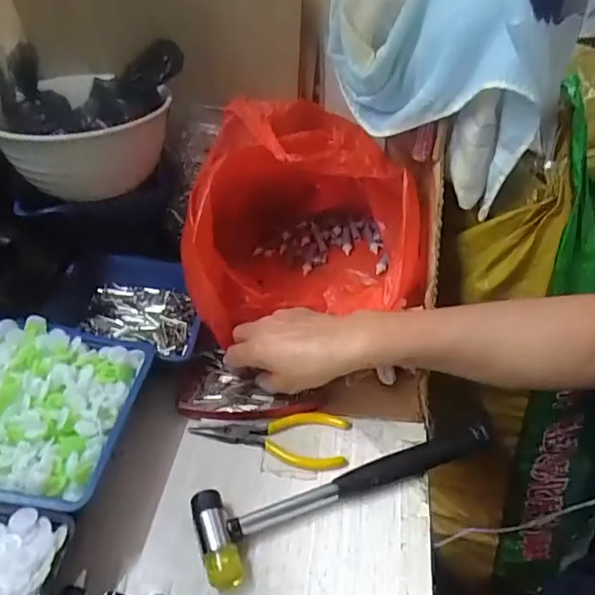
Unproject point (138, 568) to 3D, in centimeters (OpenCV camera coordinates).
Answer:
(-10.9, 18.7, 36.4)

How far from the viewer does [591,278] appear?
0.46m

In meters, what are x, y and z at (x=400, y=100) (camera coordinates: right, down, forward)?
(0.092, -0.175, 0.471)

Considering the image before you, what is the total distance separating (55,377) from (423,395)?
0.967ft

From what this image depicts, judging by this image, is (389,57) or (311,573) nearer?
(311,573)

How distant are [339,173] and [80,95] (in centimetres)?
28.3

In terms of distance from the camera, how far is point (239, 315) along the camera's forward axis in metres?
0.48

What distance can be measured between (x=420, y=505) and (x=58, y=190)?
410 mm

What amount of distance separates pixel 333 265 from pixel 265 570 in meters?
0.31

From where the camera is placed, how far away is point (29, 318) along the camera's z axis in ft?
1.42

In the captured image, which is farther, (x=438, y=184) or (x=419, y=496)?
(x=438, y=184)

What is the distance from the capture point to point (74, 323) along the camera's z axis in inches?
19.55

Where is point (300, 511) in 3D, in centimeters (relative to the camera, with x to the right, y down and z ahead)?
(0.2, 15.3, 37.9)

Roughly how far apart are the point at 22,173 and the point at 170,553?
346 mm

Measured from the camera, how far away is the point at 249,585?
1.149 feet

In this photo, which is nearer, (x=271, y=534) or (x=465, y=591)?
(x=271, y=534)

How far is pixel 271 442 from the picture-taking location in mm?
426

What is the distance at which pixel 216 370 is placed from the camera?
0.49m

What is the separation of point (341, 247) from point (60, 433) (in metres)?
0.35

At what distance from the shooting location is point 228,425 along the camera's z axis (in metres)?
0.44

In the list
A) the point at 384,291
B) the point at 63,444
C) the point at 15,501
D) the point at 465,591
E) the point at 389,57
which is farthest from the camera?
the point at 465,591

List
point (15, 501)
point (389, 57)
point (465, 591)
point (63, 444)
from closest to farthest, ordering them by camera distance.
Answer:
point (15, 501)
point (63, 444)
point (389, 57)
point (465, 591)

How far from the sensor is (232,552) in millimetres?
347
